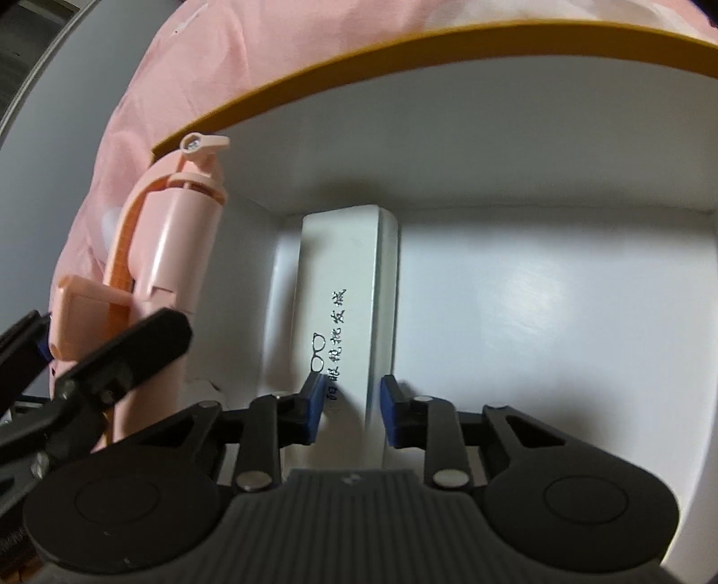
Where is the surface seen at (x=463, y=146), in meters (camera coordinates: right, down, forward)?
(0.041, -0.058, 0.111)

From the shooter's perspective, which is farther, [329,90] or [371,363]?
[371,363]

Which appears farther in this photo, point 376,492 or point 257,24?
point 257,24

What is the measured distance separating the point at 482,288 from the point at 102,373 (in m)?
0.17

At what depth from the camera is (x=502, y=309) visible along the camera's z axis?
0.15 meters

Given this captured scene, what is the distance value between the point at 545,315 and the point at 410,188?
0.292 ft

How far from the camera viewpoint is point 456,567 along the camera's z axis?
0.04 m

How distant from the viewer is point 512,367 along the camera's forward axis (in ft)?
0.48

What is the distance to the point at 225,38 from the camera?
7.78 inches

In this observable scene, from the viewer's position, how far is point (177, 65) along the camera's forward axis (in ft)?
0.71

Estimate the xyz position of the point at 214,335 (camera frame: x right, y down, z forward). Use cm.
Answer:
(-8.1, 1.9, 18.4)

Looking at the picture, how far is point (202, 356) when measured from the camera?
0.18 metres

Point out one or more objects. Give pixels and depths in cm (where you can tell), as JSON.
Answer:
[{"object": "white glasses case", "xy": [346, 297]}, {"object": "box", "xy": [539, 315], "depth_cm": 14.4}]

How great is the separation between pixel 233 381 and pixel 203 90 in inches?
8.69

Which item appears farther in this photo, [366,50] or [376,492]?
[366,50]

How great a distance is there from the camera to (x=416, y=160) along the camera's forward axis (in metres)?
0.13

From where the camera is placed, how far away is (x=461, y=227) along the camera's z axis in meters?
0.17

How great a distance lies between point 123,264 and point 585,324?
20.9cm
